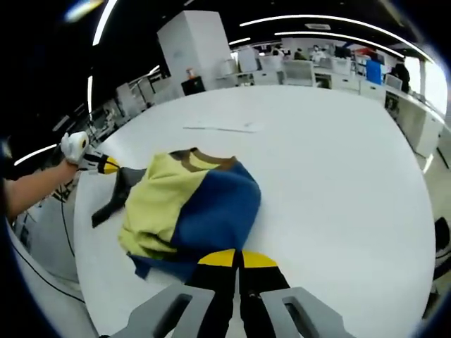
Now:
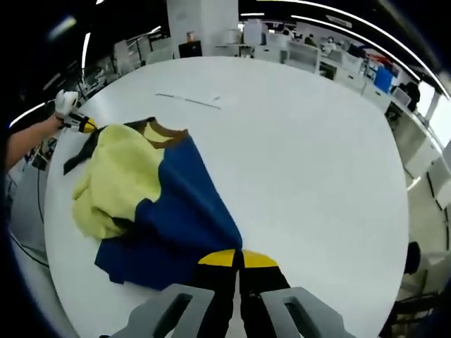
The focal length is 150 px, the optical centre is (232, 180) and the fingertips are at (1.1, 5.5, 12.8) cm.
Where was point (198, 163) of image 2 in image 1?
[250, 184]
